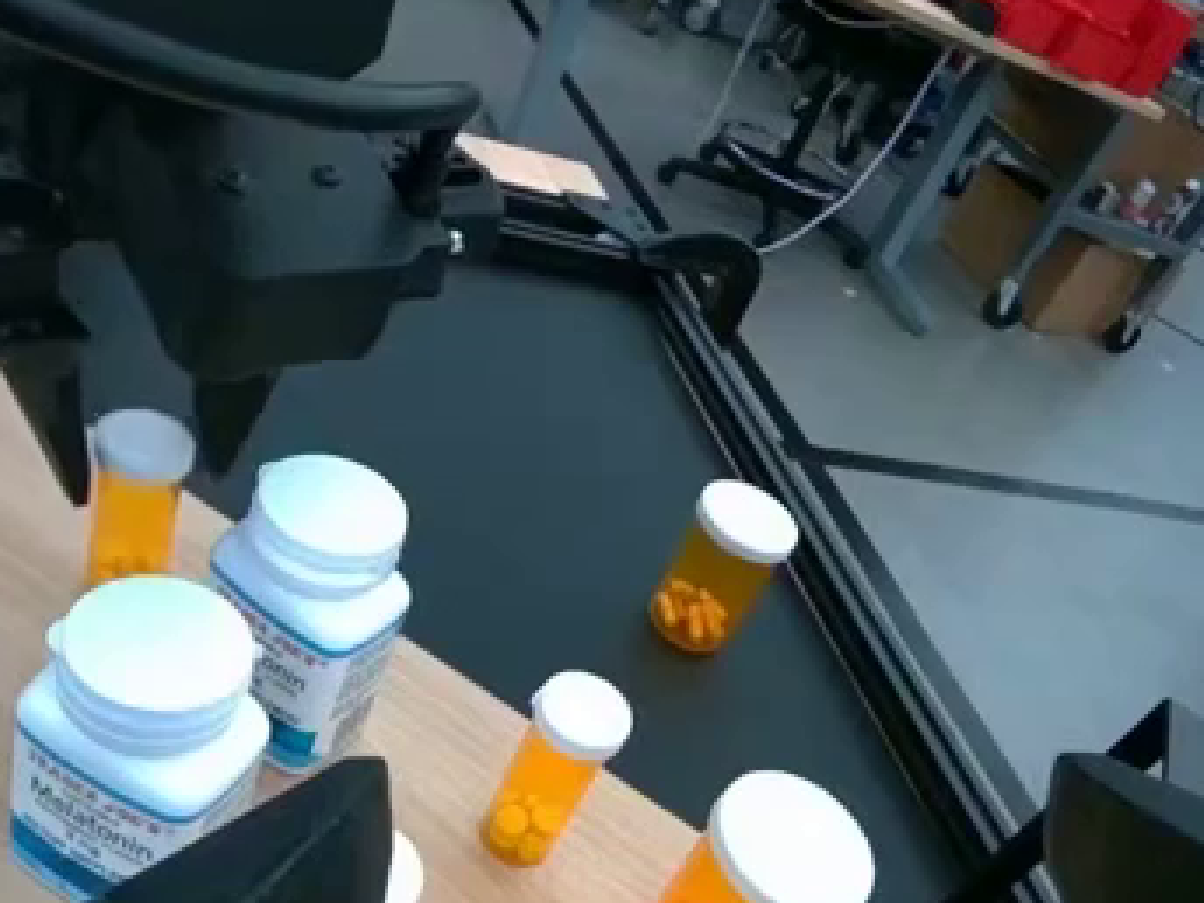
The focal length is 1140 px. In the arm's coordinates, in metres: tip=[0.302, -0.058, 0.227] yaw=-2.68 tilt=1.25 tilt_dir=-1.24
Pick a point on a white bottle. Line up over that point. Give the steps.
White bottle: at (138, 740)
Going straight down, the gripper lands: below the picture
Offset right in the picture ≈ -0.070 m
Offset up in the picture ≈ 0.090 m
Picture right, in the arm's axes = (cos(yaw), sin(yaw)) = (cos(-2.68), sin(-2.68)) = (-0.895, -0.445)
Picture up, in the arm's axes = (-sin(yaw), cos(yaw)) = (0.445, -0.895)
Move = offset right × picture right + offset up × picture up = -0.070 × (-0.895, -0.445) + 0.090 × (0.445, -0.895) = (0.103, -0.049) m
New position = tip + move = (0.302, -0.058) + (0.103, -0.049) = (0.405, -0.107) m
Length of the move = √(0.103² + (-0.049)²) = 0.114 m
Lined up to begin with (within 0.02 m)? 0.114 ≥ 0.02, so no
